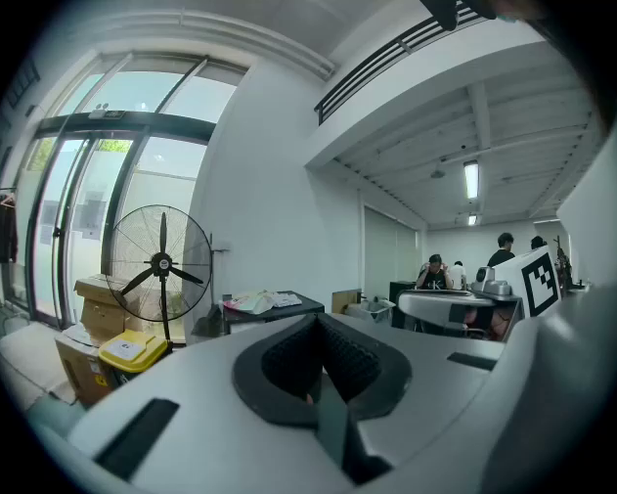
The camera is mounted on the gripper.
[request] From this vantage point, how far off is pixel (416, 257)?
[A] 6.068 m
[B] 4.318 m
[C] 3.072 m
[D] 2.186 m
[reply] B
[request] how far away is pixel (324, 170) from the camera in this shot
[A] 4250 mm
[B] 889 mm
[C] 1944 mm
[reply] C
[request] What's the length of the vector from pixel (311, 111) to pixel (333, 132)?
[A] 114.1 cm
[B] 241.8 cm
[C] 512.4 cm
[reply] A
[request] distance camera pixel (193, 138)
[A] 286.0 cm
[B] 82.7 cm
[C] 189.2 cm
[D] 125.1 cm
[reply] D
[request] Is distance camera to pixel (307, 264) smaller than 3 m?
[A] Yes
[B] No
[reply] A
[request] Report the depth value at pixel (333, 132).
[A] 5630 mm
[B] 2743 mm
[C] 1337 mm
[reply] C
